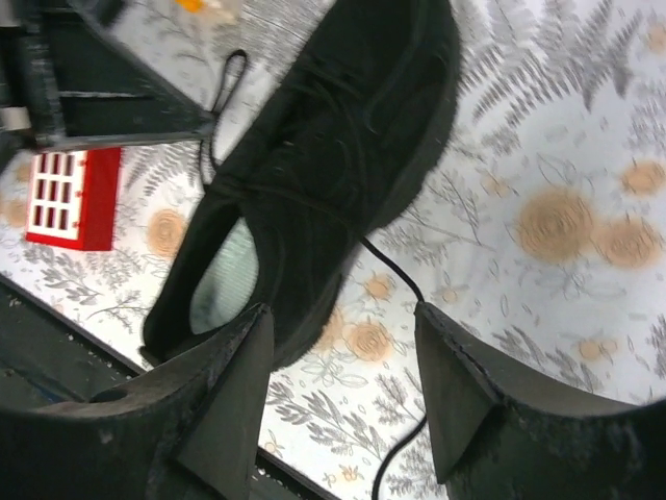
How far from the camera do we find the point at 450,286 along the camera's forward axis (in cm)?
29.6

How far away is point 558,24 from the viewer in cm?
27.4

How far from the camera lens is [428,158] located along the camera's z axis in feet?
0.924

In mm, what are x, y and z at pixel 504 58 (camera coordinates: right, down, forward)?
(109, -122, 284)

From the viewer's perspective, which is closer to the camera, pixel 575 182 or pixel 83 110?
pixel 83 110

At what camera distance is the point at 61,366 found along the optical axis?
41.2 centimetres

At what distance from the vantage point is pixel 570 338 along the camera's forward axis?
0.271m

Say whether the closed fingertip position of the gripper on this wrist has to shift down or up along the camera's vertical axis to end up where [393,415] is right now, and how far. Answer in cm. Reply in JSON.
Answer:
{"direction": "down", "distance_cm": 9.4}

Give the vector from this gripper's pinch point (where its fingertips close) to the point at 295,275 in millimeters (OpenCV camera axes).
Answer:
(-24, -6, 99)

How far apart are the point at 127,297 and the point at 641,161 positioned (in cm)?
39.1

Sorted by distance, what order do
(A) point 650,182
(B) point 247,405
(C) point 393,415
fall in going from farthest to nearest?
(C) point 393,415, (A) point 650,182, (B) point 247,405

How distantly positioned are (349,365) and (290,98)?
0.183m

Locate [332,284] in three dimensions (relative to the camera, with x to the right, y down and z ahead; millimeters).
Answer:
(0, 22, 284)

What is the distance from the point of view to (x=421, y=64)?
9.82 inches

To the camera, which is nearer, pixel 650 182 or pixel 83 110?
pixel 83 110

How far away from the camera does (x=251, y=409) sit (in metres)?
0.113

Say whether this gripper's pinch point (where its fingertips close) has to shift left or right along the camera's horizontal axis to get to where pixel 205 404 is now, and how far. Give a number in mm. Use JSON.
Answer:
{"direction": "left", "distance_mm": 26}

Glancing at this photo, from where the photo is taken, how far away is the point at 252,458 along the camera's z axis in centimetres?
11.5

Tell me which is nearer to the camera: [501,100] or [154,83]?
[154,83]

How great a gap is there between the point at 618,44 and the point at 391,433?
0.286 meters

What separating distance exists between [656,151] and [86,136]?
0.312 metres

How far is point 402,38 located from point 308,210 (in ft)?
0.352

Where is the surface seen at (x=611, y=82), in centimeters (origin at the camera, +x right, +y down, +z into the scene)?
(16.7, -10.0, 26.3)

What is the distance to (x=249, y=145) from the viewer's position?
0.778 ft

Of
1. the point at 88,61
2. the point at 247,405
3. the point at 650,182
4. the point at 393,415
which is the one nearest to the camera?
the point at 247,405

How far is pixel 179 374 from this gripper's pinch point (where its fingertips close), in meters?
0.070
